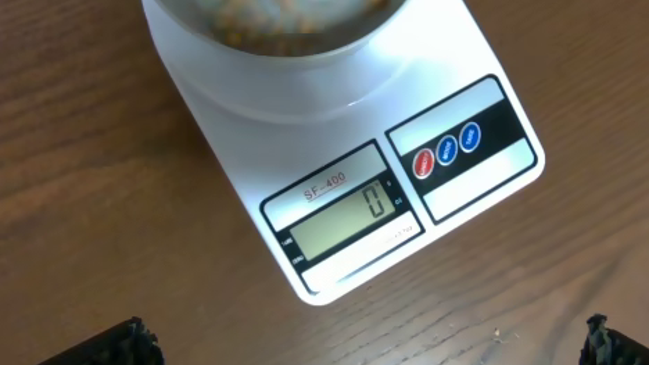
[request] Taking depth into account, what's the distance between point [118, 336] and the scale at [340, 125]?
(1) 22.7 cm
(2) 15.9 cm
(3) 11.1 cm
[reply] 2
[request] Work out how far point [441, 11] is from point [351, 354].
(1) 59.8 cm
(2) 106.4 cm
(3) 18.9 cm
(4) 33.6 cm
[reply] 3
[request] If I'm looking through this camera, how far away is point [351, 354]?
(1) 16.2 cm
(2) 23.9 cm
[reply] 2
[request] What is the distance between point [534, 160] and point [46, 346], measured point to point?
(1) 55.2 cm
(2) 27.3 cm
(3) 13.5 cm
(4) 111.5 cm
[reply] 2
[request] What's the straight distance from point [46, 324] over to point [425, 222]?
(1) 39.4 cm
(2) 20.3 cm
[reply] 2
